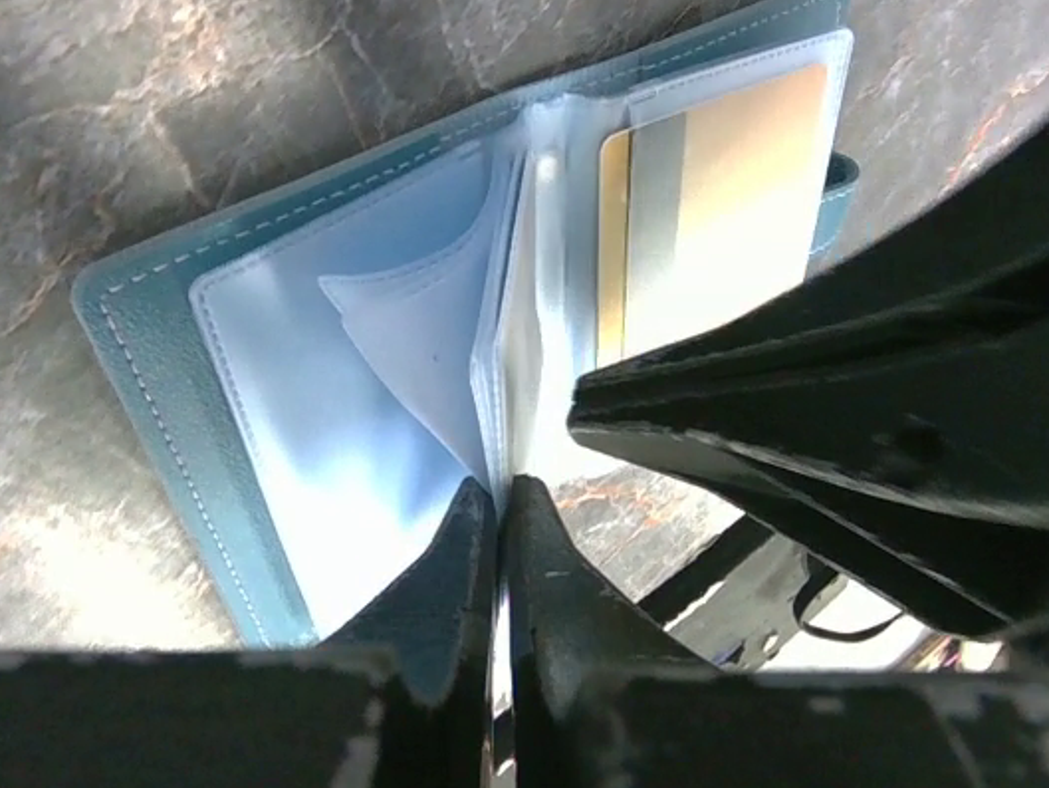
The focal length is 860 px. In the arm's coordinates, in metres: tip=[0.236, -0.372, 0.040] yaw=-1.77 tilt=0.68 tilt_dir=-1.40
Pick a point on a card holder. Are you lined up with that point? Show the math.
Card holder: pixel (159, 292)
Where the gripper would land if lowered straight down: (430, 420)
Gap right in the picture ~ -0.040 m
Gap up in the picture ~ 0.041 m
Picture right, in the arm's axes = (cos(yaw), sin(yaw)) = (cos(-1.77), sin(-1.77)) = (-0.198, -0.980)
Picture up, in the arm's axes = (-sin(yaw), cos(yaw)) = (0.980, -0.198)
Move = gap right * picture right + gap up * picture up = -0.040 * (-0.198, -0.980) + 0.041 * (0.980, -0.198) = (0.048, 0.031) m
Target = tip + move = (0.236, -0.372) + (0.048, 0.031) = (0.284, -0.341) m
Length of the move = sqrt(0.048**2 + 0.031**2) = 0.057 m
Lined up (within 0.02 m)? 0.057 >= 0.02, so no
